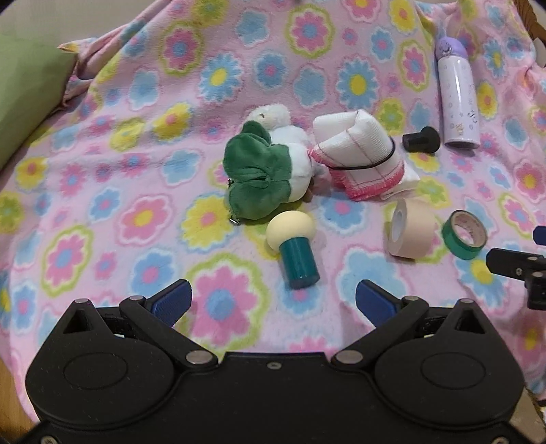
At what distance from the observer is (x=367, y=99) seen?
310 mm

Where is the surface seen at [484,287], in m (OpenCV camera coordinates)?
(0.186, 0.057, 0.164)

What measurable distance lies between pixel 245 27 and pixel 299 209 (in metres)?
0.258

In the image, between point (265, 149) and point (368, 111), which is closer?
point (265, 149)

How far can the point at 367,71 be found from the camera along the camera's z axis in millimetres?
292

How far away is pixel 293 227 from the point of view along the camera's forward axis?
186 mm

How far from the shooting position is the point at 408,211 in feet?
0.567

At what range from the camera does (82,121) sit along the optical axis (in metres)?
0.287

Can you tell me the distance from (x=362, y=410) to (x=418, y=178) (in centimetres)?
25.9

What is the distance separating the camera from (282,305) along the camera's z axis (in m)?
0.172

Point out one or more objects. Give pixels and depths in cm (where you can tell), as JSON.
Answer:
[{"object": "plush toy", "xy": [266, 170], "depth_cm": 20.2}, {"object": "green pillow", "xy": [24, 92]}]

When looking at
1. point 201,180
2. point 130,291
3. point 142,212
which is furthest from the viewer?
point 201,180

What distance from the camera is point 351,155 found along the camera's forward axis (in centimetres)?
20.3

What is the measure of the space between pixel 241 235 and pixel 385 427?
191 millimetres

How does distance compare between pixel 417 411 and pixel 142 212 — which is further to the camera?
pixel 142 212

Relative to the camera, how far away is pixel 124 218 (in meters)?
0.226

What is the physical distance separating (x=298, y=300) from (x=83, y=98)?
442 millimetres

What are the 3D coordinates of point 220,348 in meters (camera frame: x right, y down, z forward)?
(-0.036, 0.083, 0.150)
